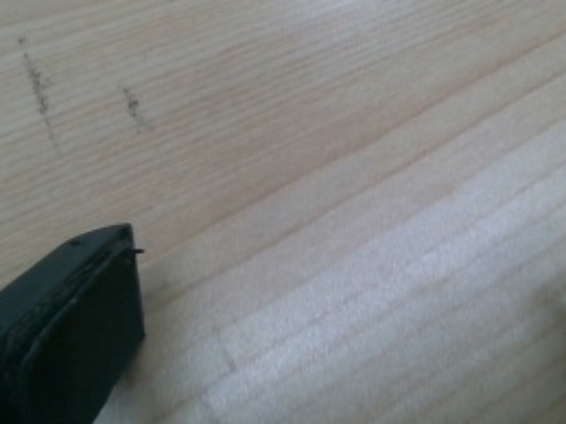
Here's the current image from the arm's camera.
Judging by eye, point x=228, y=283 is 10.3cm from the camera.
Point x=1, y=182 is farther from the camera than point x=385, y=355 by 2.4cm.
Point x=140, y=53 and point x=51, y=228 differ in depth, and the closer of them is point x=51, y=228.
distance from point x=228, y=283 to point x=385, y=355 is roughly 3.6cm
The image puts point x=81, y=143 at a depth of 12.1cm.
